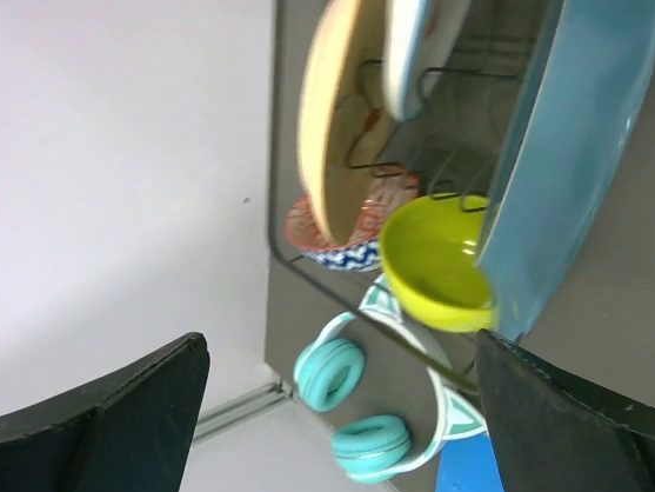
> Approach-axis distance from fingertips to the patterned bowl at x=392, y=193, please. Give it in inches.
Roughly 8.6 in.
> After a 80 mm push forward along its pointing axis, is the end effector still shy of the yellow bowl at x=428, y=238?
Yes
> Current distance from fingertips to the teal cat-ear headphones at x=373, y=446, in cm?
Something like 35.8 cm.
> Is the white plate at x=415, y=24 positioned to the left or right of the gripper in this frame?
Hmm, right.
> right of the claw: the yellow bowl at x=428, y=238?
Yes
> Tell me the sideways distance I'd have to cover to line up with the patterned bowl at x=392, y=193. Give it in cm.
4.3 cm right or so.
